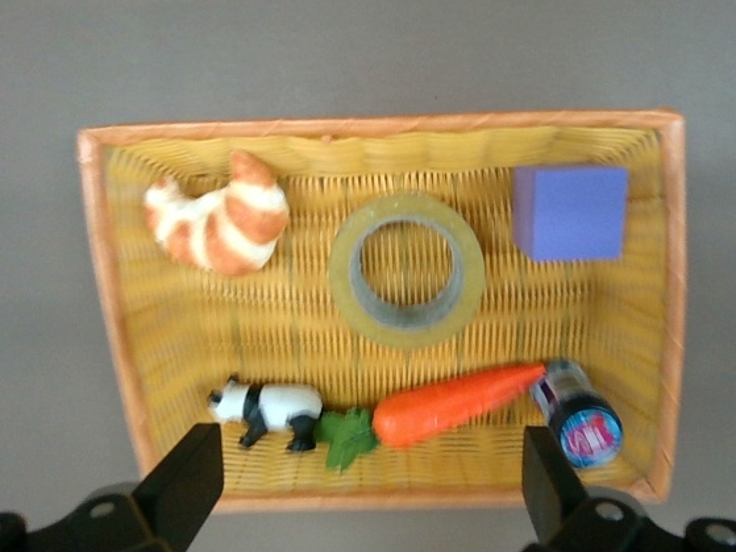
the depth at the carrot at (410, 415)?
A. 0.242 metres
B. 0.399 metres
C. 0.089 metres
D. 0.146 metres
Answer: B
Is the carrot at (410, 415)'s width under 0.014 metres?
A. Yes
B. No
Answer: B
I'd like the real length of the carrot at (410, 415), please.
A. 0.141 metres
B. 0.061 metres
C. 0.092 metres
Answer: A
